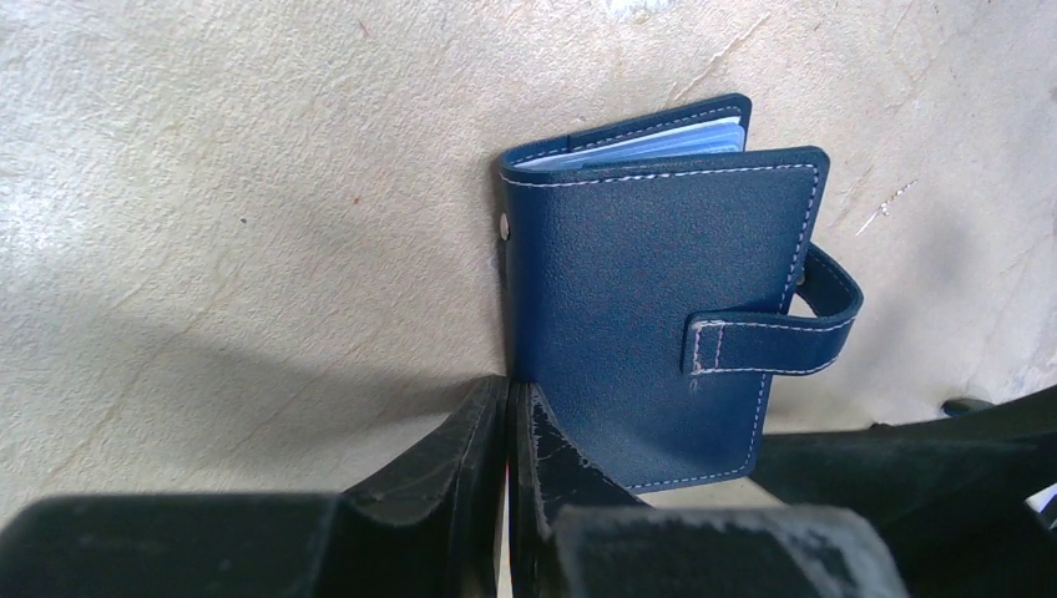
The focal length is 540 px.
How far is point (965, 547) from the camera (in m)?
0.18
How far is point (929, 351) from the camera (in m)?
0.28
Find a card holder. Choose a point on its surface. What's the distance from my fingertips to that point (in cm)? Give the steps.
Where the fingertips would meet: at (508, 390), depth ≈ 14.8 cm
Card holder: at (662, 254), depth ≈ 12.6 cm
Forward = object depth − fingertip depth = 12.6 − 14.8 = -2.2 cm
Right of the fingertips ≈ 3.7 cm
Down from the fingertips ≈ -3.5 cm
Distance = √(forward² + right² + down²) = √((-2.2)² + 3.7² + (-3.5)²) = 5.5 cm
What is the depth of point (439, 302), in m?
0.13
